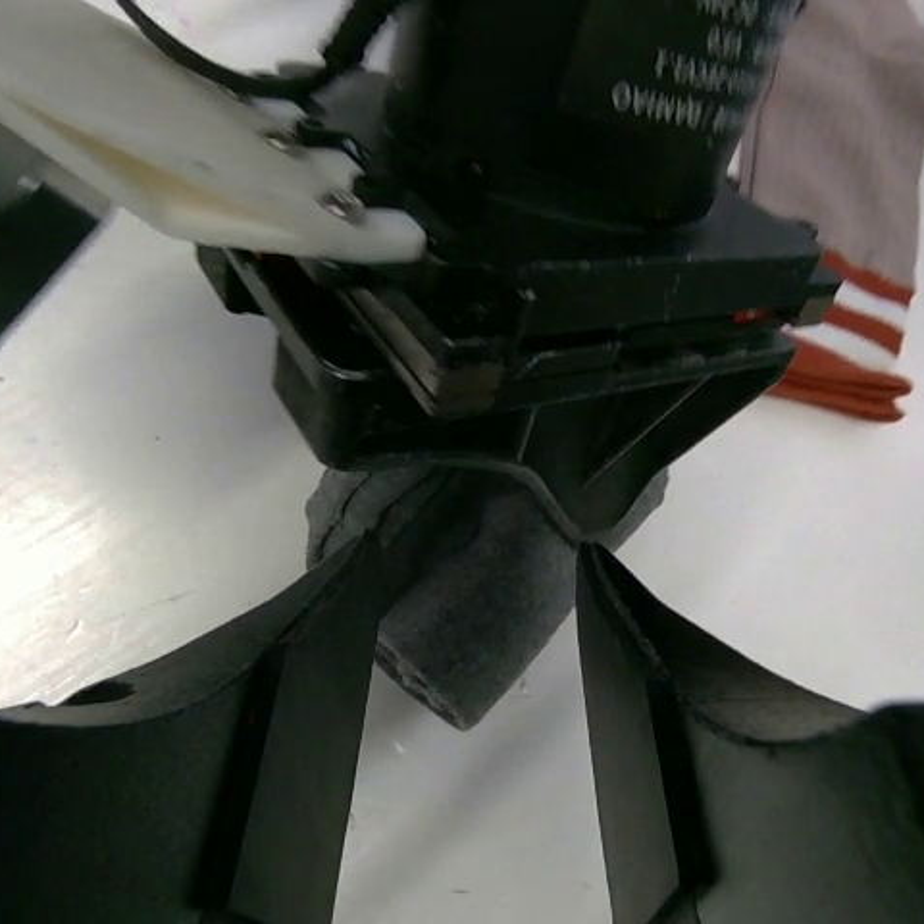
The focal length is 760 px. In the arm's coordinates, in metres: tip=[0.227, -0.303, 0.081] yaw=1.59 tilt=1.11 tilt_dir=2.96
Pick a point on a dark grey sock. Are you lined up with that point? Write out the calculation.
Dark grey sock: at (486, 601)
Going straight down, the gripper lands at: (427, 566)
Offset right in the picture ≈ 0.015 m
Offset up in the picture ≈ -0.008 m
Picture right, in the arm's axes = (cos(yaw), sin(yaw)) = (cos(1.59), sin(1.59)) = (-0.019, 1.000)
Picture up, in the arm's axes = (-sin(yaw), cos(yaw)) = (-1.000, -0.019)
Move = offset right × picture right + offset up × picture up = 0.015 × (-0.019, 1.000) + (-0.008) × (-1.000, -0.019) = (0.008, 0.015) m
Goal = tip + move = (0.227, -0.303) + (0.008, 0.015) = (0.235, -0.288) m
Length of the move = √(0.008² + 0.015²) = 0.017 m
Lined up (within 0.02 m)? 0.017 < 0.02, so yes
